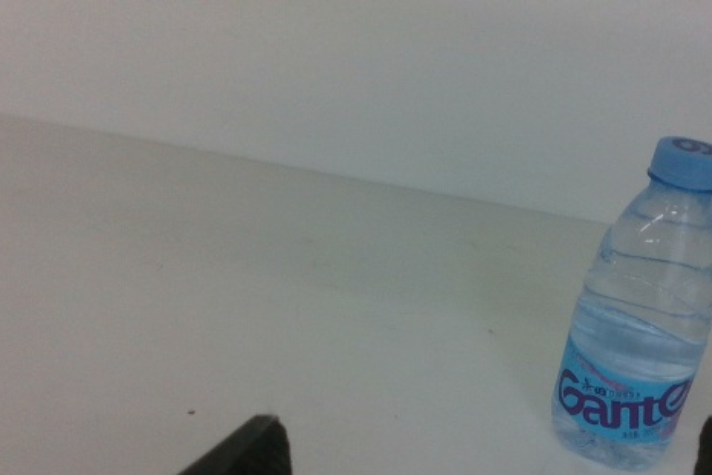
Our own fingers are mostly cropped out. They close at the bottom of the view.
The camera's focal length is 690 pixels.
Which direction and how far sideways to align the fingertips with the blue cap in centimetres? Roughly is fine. 9 cm right
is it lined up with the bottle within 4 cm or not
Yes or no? No
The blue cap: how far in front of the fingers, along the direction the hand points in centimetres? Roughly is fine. 19 cm
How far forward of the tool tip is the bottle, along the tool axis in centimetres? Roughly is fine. 19 cm
